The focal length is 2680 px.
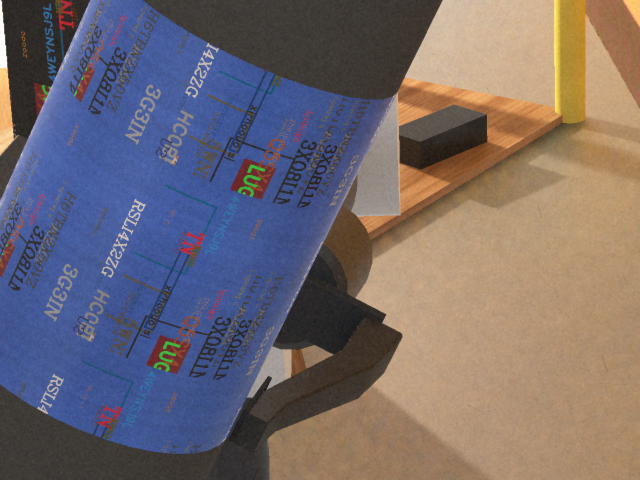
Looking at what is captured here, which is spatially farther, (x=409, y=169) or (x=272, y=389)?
(x=409, y=169)

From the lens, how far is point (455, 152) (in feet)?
5.381

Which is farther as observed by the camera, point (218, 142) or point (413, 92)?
point (413, 92)

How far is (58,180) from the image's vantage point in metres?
0.731

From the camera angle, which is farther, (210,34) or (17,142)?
(17,142)

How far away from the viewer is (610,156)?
64.76 inches

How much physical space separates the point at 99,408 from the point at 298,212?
77mm

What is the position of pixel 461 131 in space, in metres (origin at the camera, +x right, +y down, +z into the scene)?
(0.086, -0.066, 1.639)

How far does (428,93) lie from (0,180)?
0.895 meters

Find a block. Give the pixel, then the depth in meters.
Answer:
[441, 136], 1.627 meters

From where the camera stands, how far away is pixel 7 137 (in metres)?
1.699

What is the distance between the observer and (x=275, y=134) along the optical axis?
0.713 metres

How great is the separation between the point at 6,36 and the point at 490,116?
1.171 feet

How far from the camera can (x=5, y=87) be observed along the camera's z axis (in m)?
1.801

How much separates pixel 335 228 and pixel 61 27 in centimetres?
55.4

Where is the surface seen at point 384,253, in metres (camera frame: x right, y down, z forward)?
(0.037, 0.008, 1.522)

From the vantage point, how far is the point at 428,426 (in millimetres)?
1325

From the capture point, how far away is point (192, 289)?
72.7 cm
